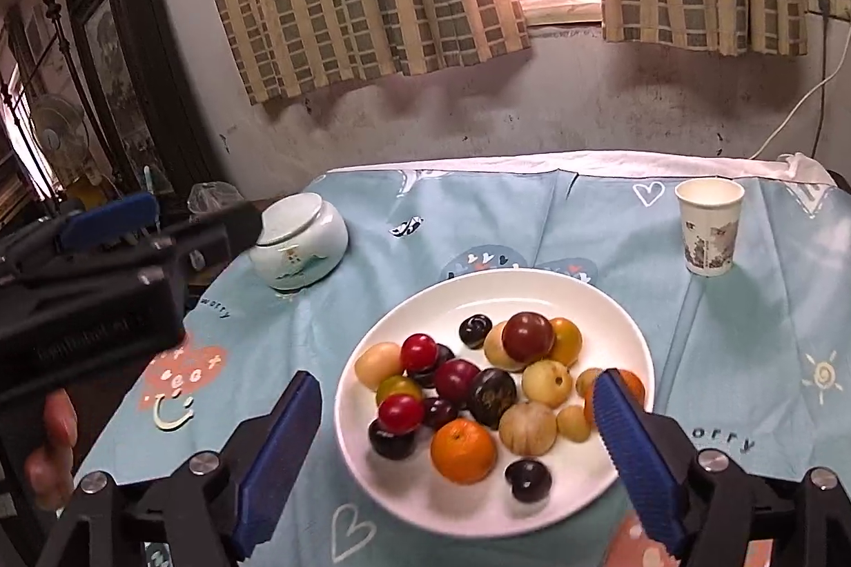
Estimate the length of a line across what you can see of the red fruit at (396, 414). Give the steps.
Physical size ≈ 3.3 cm
Opposite edges: (377, 414), (423, 414)
Size in pixels = 423 - 377 = 46 px
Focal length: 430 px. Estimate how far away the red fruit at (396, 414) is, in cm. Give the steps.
Depth = focal length · physical size / size in pixels = 430 · 3.3 / 46 = 30.8 cm
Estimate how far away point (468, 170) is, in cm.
65.0
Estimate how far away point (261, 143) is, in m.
1.39
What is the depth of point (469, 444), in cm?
26.8
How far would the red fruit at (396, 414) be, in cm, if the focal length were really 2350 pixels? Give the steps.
Depth = focal length · physical size / size in pixels = 2350 · 3.3 / 46 = 168.6 cm
